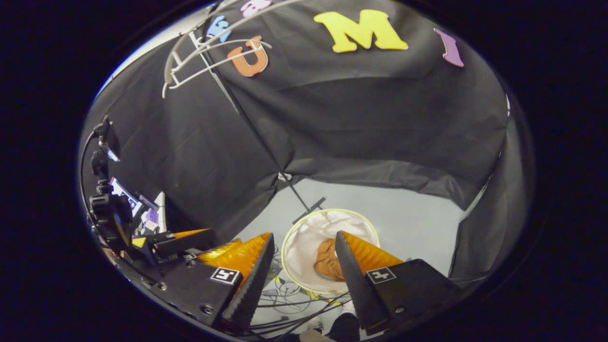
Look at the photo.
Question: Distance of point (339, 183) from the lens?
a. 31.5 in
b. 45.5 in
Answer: b

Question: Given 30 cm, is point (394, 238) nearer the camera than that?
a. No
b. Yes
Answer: a

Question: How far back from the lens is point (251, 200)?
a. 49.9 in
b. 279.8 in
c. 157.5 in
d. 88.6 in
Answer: a

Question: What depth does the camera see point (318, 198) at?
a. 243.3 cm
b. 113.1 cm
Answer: b

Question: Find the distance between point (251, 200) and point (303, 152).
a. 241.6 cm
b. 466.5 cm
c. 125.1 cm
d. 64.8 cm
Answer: d

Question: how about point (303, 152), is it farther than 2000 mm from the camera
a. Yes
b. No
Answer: b

